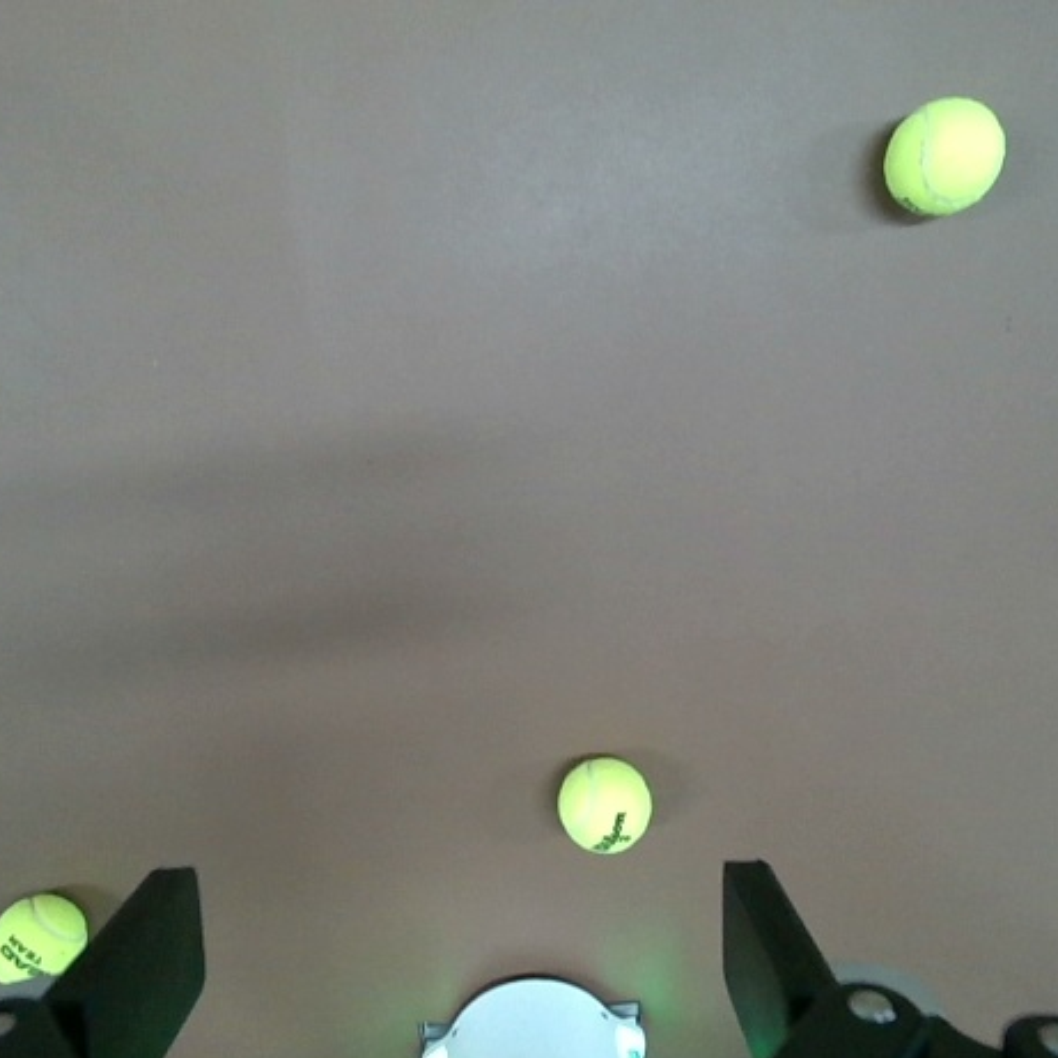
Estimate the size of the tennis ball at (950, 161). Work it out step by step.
Physical span ≈ 6.5 cm
Opposite edges: (907, 118), (983, 195)
Span in the image = √((983 - 907)² + (195 - 118)²) = 108 px
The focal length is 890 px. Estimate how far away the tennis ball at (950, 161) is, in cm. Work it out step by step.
Distance from the camera = focal length × physical span / span in the image = 890 × 6.5 / 108 = 53.6 cm
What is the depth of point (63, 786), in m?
0.675
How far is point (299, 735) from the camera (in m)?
0.672
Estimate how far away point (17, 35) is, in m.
0.531
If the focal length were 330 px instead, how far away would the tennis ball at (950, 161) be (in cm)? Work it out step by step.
Distance from the camera = focal length × physical span / span in the image = 330 × 6.5 / 108 = 19.9 cm
